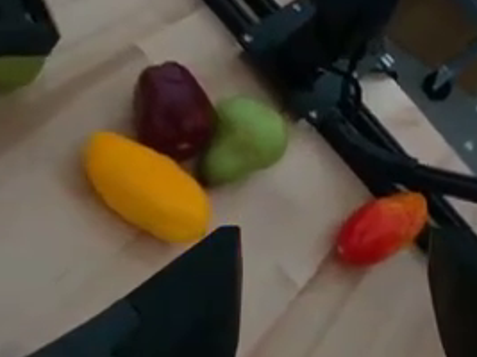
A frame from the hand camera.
Looking at this photo, what's the depth of the pear at x=251, y=140 in mm?
509
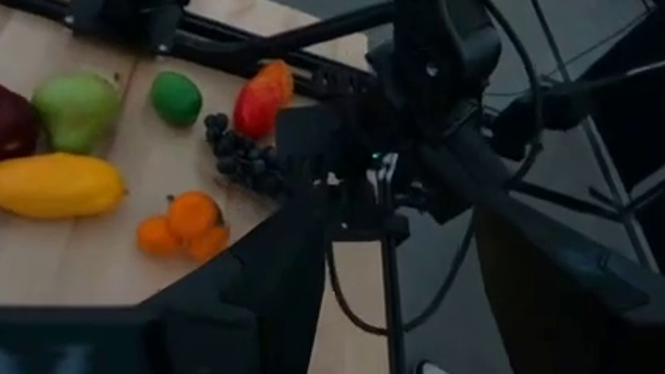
Looking at this photo, what's the depth of the green lime at x=175, y=92 in mm?
570
